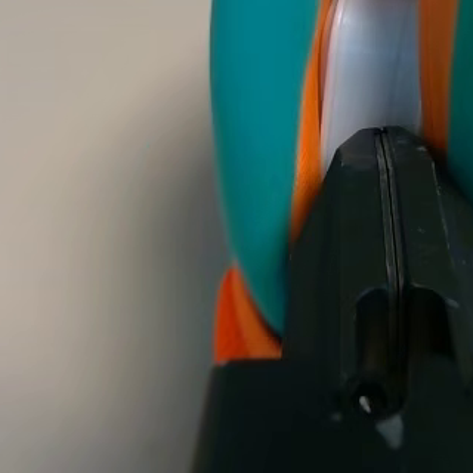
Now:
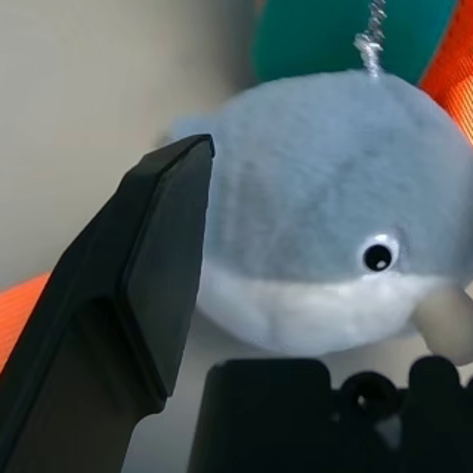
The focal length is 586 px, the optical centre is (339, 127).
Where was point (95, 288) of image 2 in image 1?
on the gripper
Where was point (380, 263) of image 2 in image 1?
out of view
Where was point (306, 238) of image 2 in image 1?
out of view
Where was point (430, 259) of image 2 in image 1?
out of view
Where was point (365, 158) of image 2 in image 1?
out of view
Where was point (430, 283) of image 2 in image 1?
out of view
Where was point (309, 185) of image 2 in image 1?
out of view
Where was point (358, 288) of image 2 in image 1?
out of view
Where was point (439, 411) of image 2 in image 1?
on the gripper
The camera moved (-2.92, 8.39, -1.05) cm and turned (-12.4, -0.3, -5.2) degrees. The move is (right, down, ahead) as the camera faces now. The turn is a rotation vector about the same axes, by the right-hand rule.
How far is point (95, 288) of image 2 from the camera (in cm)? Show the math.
Same point in image 1: it moves with the camera, so can't triangulate
Depth ≈ 7.7 cm
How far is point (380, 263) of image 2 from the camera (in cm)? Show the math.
Same point in image 1: out of view, so can't triangulate
Depth ≈ 12.8 cm
